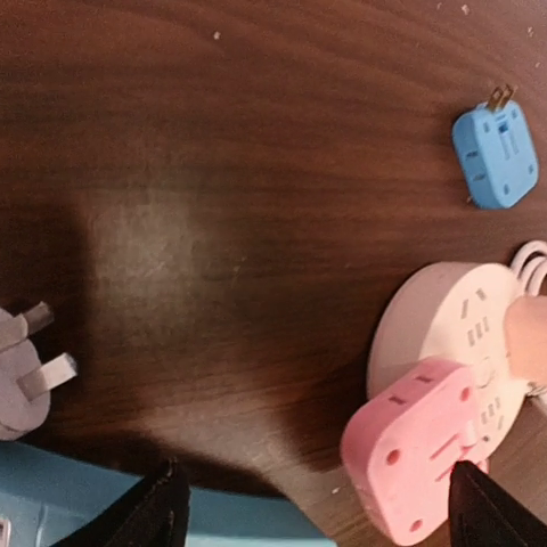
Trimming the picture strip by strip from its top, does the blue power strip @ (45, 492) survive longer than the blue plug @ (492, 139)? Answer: yes
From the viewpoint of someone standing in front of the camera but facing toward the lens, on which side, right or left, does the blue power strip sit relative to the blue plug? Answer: right
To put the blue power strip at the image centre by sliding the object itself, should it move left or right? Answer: right
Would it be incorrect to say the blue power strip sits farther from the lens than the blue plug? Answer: yes
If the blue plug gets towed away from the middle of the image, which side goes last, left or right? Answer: left
